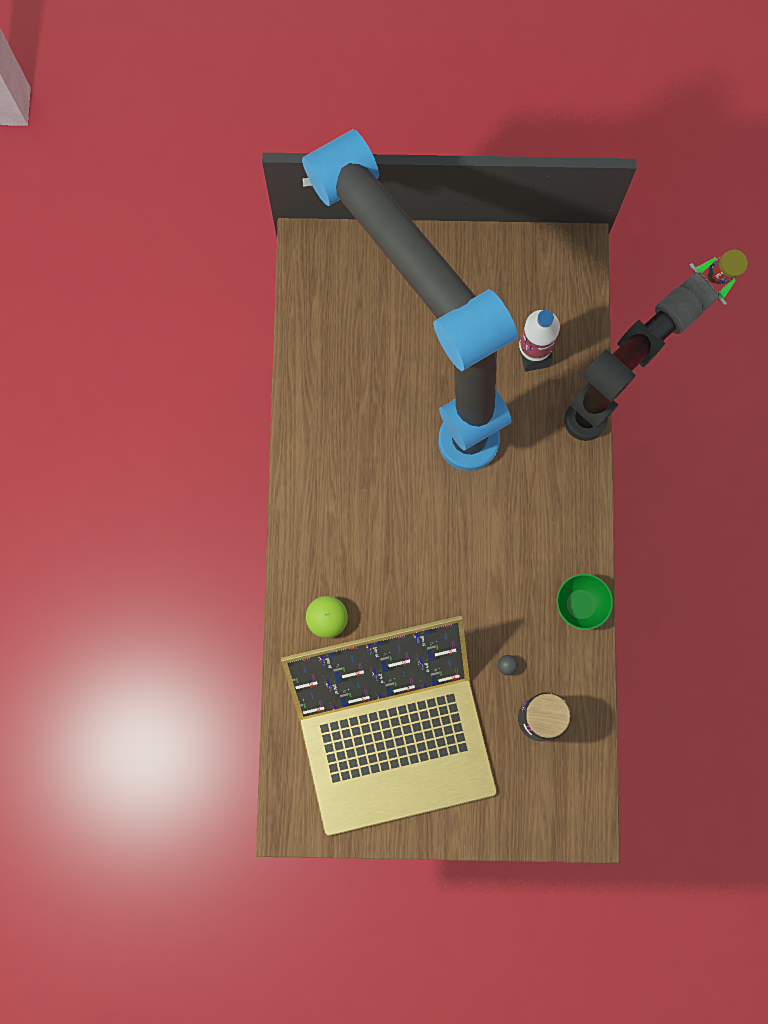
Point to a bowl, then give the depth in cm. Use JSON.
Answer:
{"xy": [584, 601], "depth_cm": 258.3}

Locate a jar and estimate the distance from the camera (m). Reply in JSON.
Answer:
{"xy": [544, 717], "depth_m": 2.409}

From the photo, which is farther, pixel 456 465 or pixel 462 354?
pixel 456 465

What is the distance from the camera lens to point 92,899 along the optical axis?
3.337 meters

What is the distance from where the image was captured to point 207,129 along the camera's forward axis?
147.56 inches

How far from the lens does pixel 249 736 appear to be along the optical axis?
341.7 cm

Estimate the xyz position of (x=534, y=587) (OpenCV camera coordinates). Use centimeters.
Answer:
(29.4, 14.7, 259.2)

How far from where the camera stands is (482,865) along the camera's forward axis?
11.008 ft

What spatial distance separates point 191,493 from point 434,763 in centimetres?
130.5

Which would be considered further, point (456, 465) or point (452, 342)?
point (456, 465)

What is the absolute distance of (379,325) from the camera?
2.697 meters

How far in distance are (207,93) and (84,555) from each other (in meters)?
1.359

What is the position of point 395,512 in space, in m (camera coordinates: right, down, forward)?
(0.023, 0.001, 2.621)

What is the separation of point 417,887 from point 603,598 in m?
1.149

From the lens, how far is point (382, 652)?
7.928ft

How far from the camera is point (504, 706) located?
254.7 cm

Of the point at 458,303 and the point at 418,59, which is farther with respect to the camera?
the point at 418,59

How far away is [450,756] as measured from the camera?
2516 mm

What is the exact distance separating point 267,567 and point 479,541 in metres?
0.419
